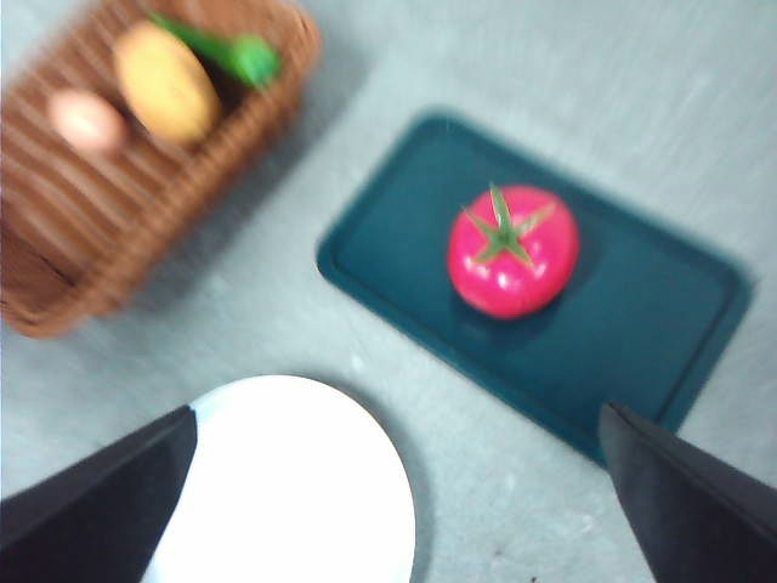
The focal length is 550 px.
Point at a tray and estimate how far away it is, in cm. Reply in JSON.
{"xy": [640, 324], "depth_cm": 35.6}
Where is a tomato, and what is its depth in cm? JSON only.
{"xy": [514, 248], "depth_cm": 31.5}
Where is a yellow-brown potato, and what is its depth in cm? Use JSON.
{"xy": [165, 85], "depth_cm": 39.1}
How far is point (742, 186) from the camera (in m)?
0.382
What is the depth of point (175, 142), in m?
0.420
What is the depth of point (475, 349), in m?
0.364
